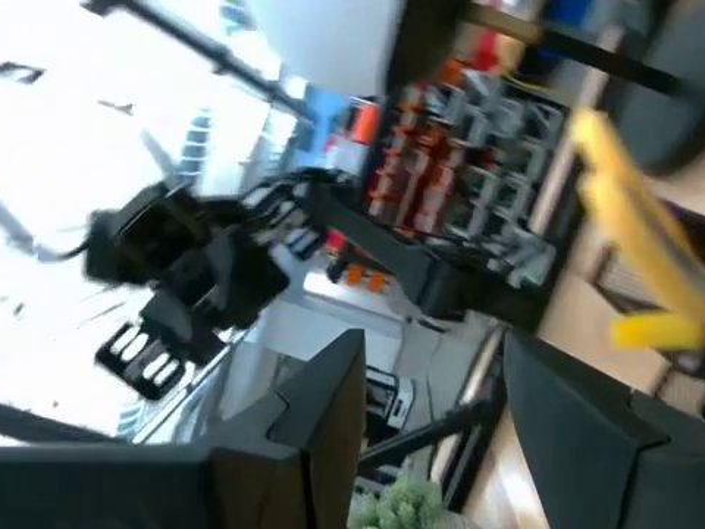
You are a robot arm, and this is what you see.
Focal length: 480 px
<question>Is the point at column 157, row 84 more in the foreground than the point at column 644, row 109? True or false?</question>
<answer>False.</answer>
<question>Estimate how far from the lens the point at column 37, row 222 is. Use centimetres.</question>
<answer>303 cm.</answer>
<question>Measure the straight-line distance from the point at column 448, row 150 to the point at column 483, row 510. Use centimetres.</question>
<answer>176 cm.</answer>
